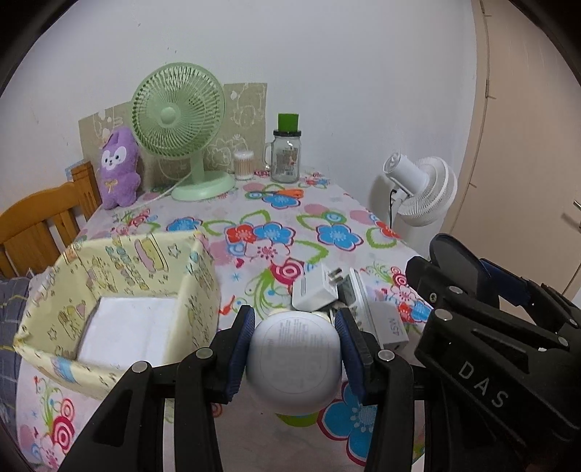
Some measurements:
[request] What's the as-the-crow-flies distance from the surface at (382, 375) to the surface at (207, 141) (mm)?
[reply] The distance is about 483 mm.
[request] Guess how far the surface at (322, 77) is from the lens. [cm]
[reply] It's about 53.3 cm away.
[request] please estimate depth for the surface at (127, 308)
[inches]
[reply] Estimated at 8.8 in.
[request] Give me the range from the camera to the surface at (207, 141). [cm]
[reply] Maybe 40.1 cm.
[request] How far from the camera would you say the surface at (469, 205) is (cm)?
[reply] The camera is 90.0 cm from the surface at (469, 205).
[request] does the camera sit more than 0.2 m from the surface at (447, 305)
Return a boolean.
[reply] False
